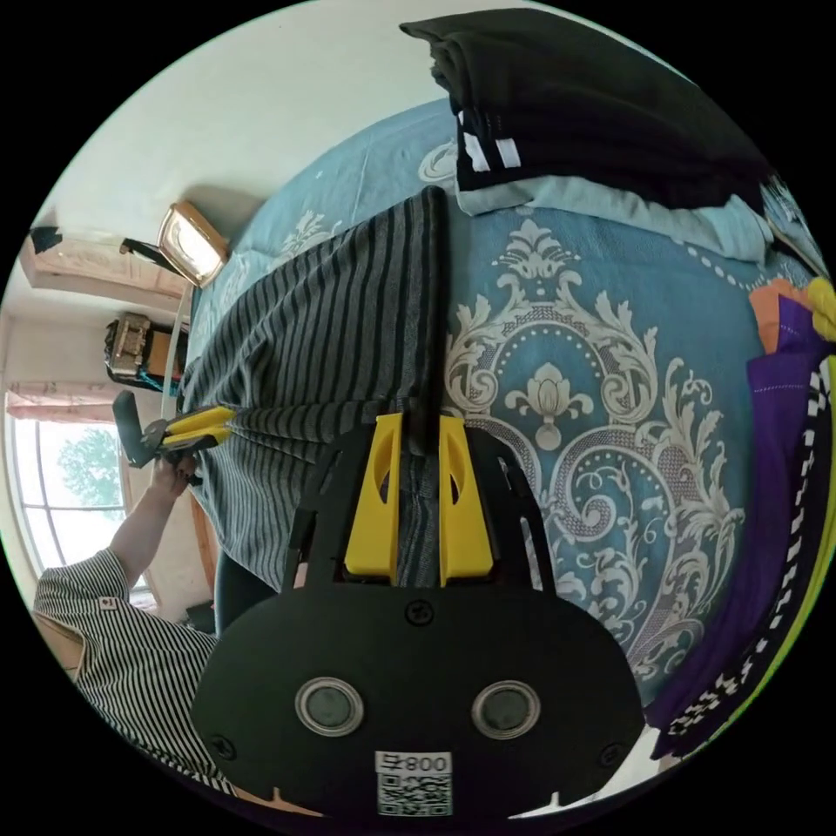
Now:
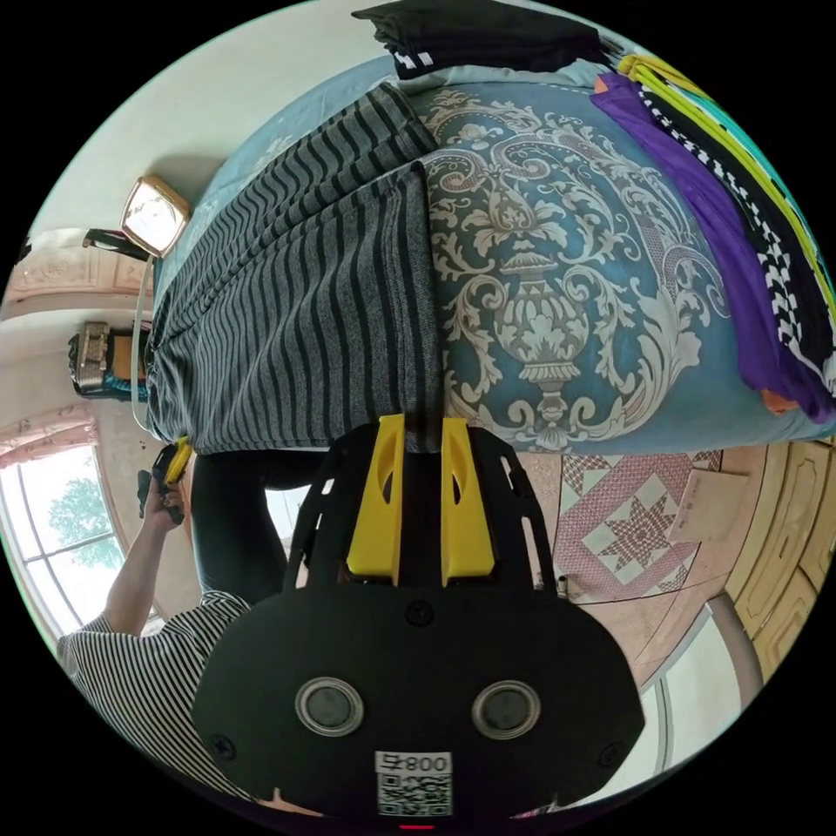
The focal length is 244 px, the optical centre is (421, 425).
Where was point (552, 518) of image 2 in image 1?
hidden
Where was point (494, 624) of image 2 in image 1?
on the gripper
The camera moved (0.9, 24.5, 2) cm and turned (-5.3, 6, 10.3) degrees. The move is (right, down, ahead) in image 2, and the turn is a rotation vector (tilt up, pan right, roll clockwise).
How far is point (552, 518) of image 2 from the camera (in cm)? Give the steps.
Match in image 1: hidden, so can't triangulate
Depth ≈ 62.3 cm
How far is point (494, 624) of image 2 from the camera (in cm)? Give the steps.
Match in image 1: it moves with the camera, so can't triangulate
Depth ≈ 4.1 cm
